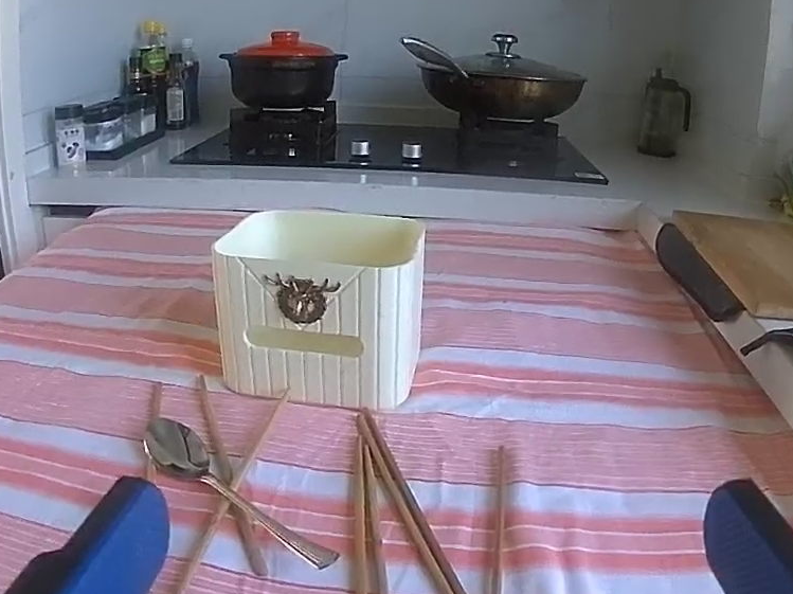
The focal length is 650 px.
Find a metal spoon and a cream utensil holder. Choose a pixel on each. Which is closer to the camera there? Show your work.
Metal spoon: pixel (177, 451), depth ≈ 42.3 cm
Cream utensil holder: pixel (318, 293), depth ≈ 47.7 cm
Depths: 42.3 < 47.7
Closer: metal spoon
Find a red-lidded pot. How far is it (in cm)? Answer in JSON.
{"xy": [283, 73], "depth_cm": 112.7}
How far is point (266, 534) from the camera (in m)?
0.379
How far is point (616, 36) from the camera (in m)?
1.395
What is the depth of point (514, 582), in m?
0.354
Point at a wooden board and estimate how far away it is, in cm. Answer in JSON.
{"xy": [782, 269], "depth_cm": 66.1}
